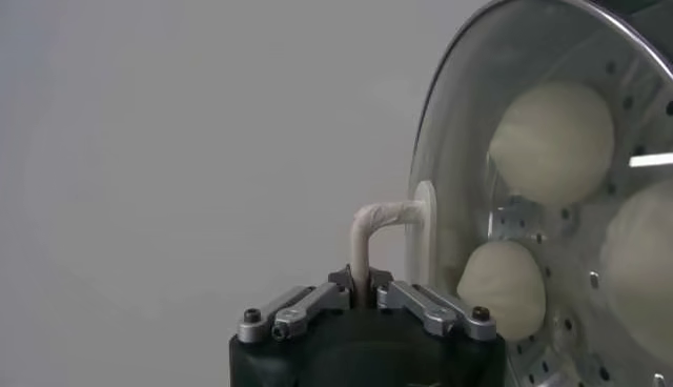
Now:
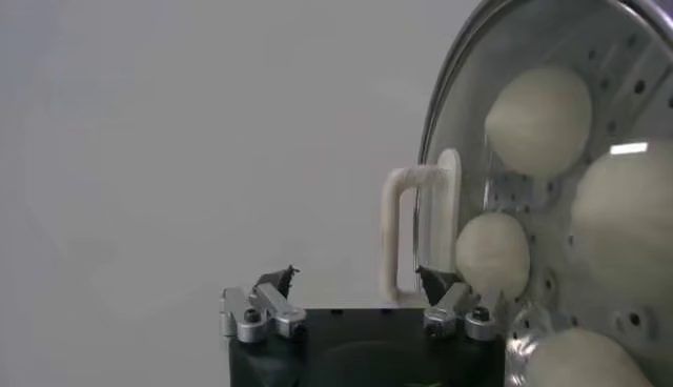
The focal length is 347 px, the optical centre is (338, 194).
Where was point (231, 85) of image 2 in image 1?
[214, 103]
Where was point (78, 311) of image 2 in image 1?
[58, 351]
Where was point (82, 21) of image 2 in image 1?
[51, 41]
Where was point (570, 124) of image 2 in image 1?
[588, 148]
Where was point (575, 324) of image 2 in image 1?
[605, 377]
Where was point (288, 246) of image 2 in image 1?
[281, 271]
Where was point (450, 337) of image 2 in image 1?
on the gripper
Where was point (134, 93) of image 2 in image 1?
[110, 115]
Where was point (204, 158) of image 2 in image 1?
[188, 181]
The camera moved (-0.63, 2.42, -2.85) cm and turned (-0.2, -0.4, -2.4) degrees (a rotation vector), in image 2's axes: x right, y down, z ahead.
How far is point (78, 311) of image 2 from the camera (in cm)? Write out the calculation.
Match in image 1: (58, 351)
Lens distortion: small
With the camera's turn undone = (58, 351) rotated by (0.2, 0.4, 2.4) degrees = (56, 337)
Shift in y = 337 - 311 = 26 px
Pixels from centre = 337 - 194 = 143 px
Depth = (focal length · move down - pixels from centre · move ahead) / shift = (347 · 2.42 - 143 · (-2.85)) / 26 = (839.74 - (-407.55)) / 26 = 1247.29 / 26 = 48.0 cm
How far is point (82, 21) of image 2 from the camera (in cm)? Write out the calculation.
Match in image 1: (51, 41)
Lens distortion: small
With the camera's turn undone = (51, 41) rotated by (0.2, 0.4, 2.4) degrees = (61, 29)
Shift in x = 61 - 82 = -21 px
Pixels from centre = 61 - 338 = -277 px
Depth = (focal length · move right - pixels from centre · move ahead) / shift = (347 · (-0.63) - (-277) · (-2.85)) / (-21) = (-218.61 - 789.45) / (-21) = -1008.06 / (-21) = 48.0 cm
